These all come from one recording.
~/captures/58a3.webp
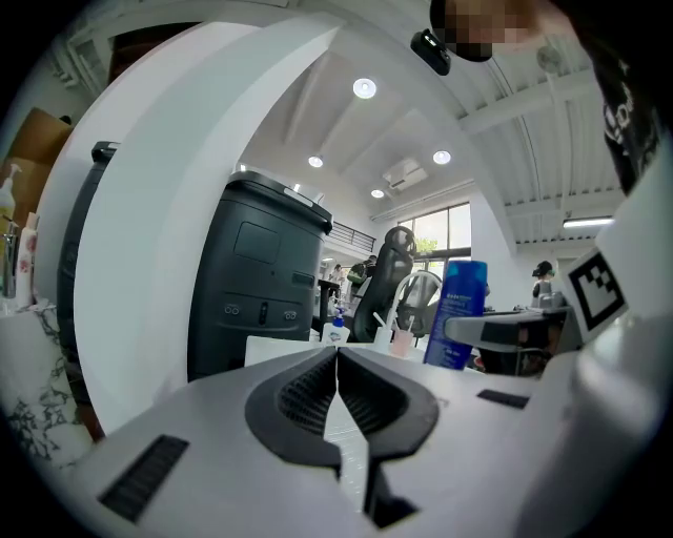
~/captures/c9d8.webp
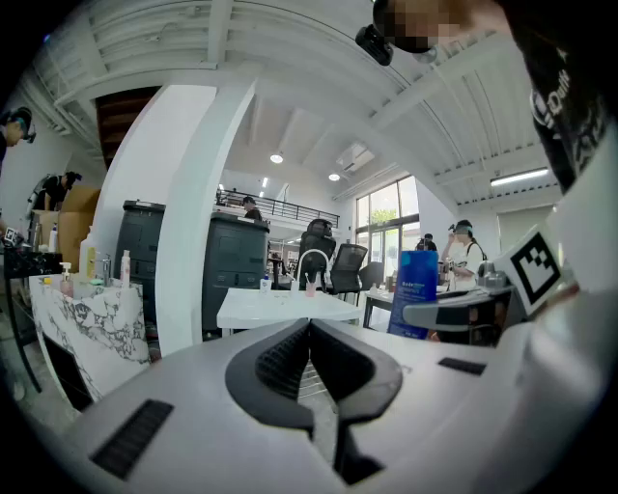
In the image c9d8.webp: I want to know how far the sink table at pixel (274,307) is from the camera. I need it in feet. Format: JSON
{"answer_ft": 2.3}
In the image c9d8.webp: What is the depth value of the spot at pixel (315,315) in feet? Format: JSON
{"answer_ft": 2.1}
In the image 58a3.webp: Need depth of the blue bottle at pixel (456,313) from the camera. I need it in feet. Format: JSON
{"answer_ft": 0.5}
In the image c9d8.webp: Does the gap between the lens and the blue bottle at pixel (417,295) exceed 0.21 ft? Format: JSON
{"answer": true}
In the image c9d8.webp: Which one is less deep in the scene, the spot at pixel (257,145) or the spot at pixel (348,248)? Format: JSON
{"answer": "spot at pixel (348,248)"}
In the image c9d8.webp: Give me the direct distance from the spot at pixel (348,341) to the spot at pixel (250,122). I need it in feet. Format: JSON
{"answer_ft": 21.1}
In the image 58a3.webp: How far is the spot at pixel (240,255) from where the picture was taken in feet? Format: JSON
{"answer_ft": 1.6}
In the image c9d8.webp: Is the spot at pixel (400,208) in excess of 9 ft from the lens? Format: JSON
{"answer": true}
